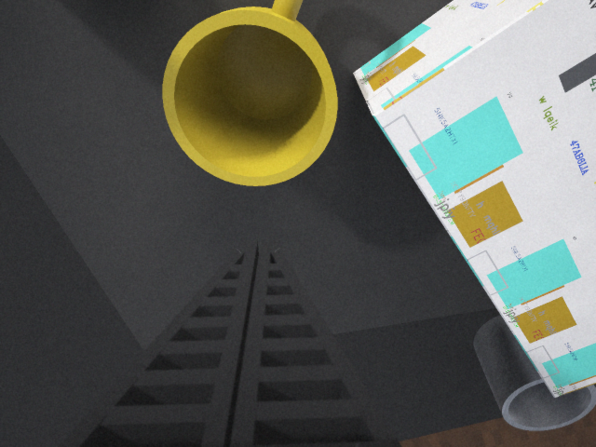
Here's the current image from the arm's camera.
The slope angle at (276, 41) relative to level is 0°.
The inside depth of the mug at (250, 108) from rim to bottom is 6.5 cm.
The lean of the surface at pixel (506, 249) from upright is 90°.
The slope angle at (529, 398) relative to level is 89°.
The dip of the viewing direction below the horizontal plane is 58°.
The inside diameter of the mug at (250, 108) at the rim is 6.1 cm.
